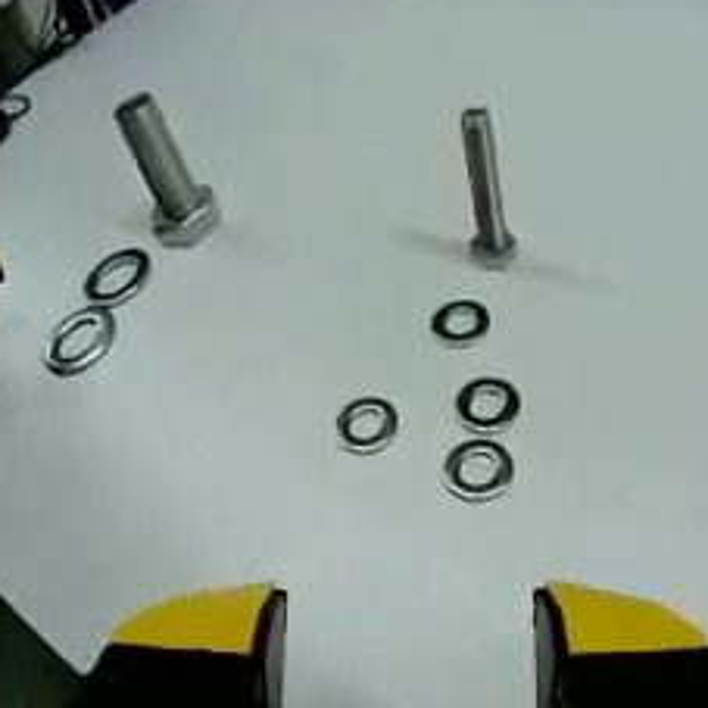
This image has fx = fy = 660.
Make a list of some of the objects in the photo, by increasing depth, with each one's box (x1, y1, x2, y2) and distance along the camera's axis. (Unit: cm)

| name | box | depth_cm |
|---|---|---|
| silver metal bolt | [462, 109, 518, 268] | 23.4 |
| silver metal bolt | [115, 94, 218, 246] | 28.4 |
| metal washer | [84, 246, 153, 309] | 29.0 |

